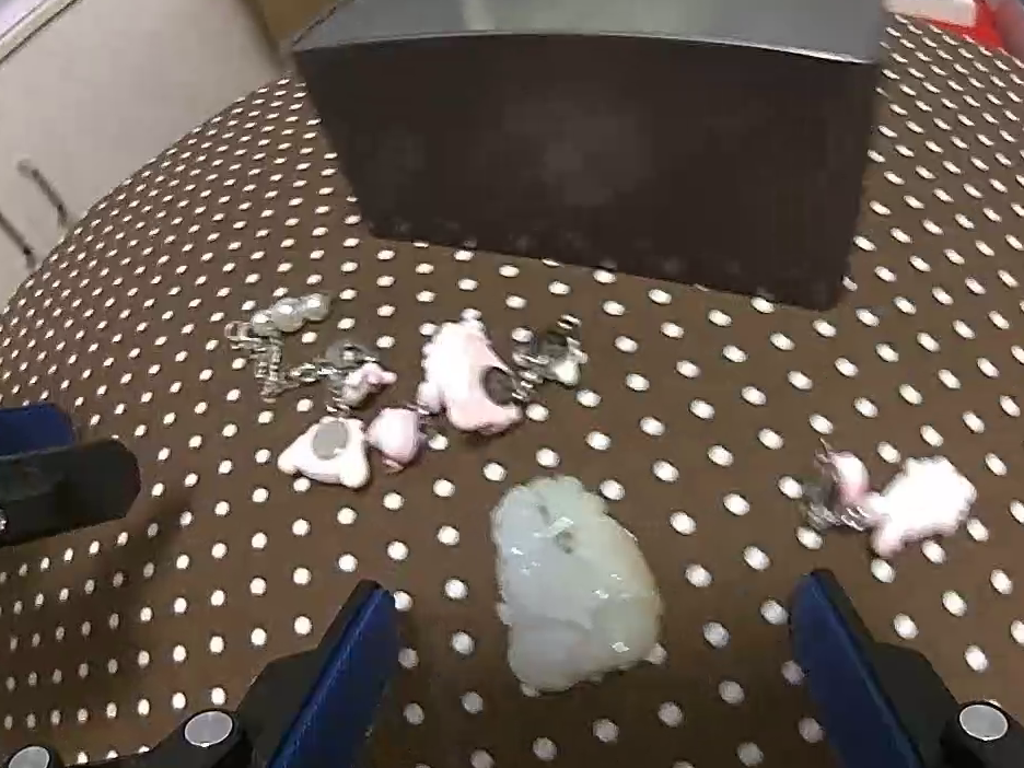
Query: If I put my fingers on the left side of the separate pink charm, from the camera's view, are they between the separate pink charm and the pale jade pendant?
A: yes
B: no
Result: A
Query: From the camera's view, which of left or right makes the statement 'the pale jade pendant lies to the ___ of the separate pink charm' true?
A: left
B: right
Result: A
